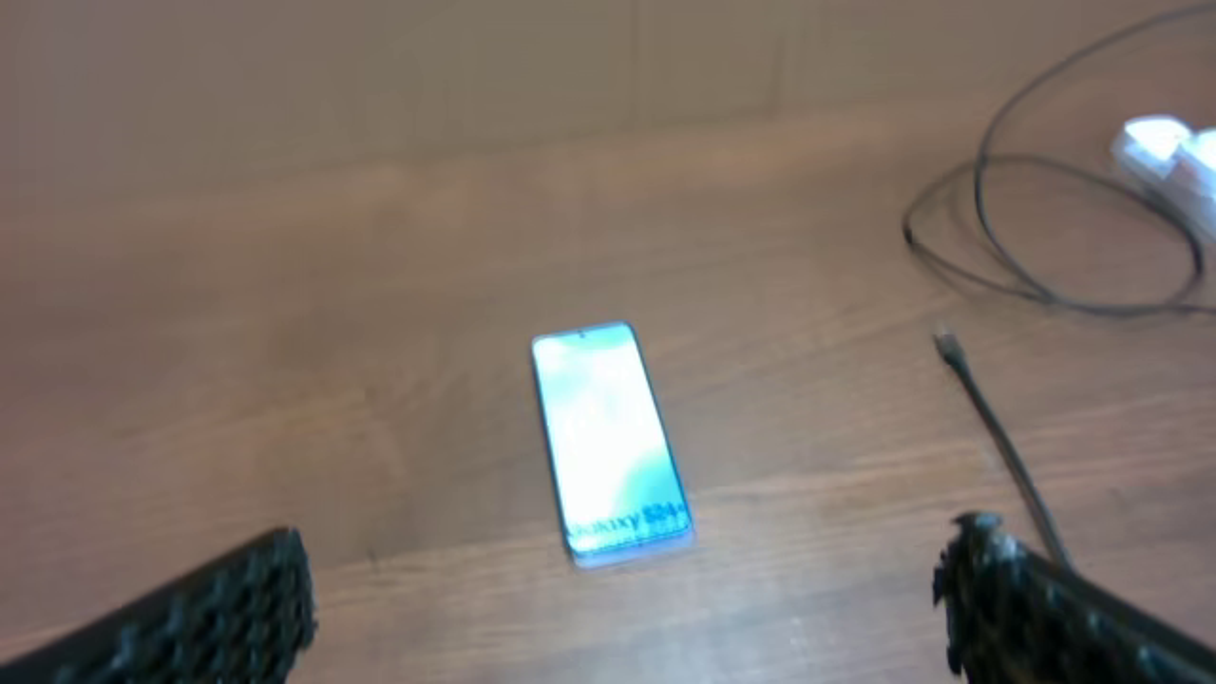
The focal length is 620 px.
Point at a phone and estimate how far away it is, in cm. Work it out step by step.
Position in the image: (622, 504)
Edges: (552, 455), (663, 430)
Size in the image = √((663 - 552)² + (455 - 430)²) = 114 px
Actual size ≈ 7.2 cm
Distance = focal length × actual size / size in the image = 620 × 7.2 / 114 = 39.2 cm
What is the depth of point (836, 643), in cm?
33.0
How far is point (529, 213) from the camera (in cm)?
52.5
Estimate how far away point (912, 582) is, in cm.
34.8
